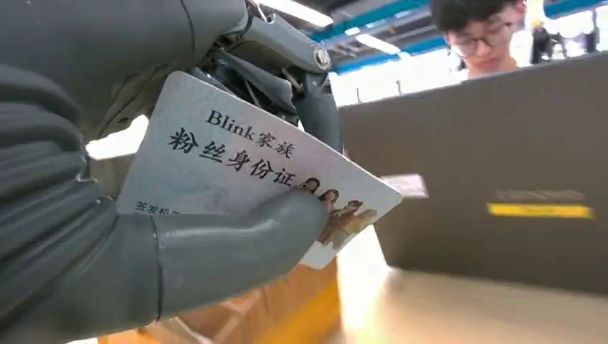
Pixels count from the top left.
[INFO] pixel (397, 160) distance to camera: 36 cm
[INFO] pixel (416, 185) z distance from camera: 36 cm
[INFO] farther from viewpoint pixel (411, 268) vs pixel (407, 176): pixel (411, 268)
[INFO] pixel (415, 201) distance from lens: 37 cm
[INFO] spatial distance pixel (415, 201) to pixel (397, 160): 6 cm
